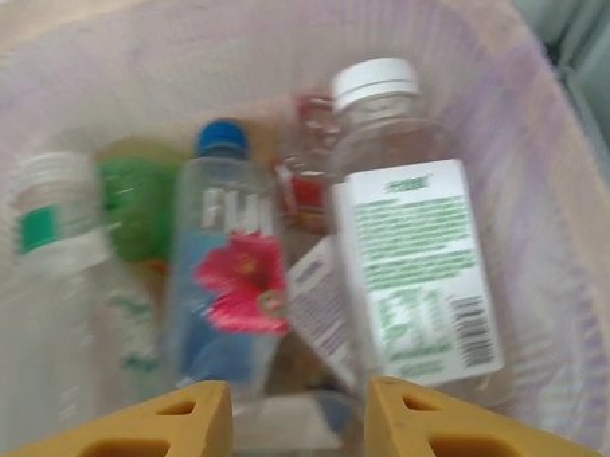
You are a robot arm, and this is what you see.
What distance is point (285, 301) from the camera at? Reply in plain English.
Looking through the camera, point (285, 301) is about 23 centimeters away.
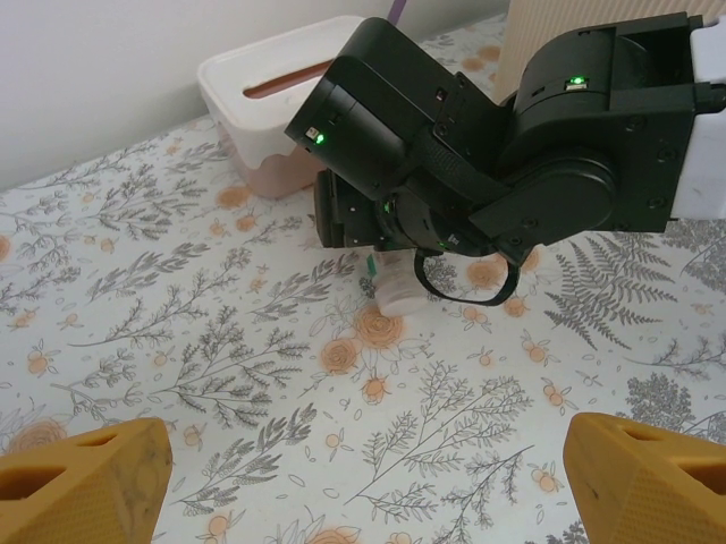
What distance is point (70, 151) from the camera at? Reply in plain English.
Looking through the camera, point (70, 151) is about 50 centimeters away.
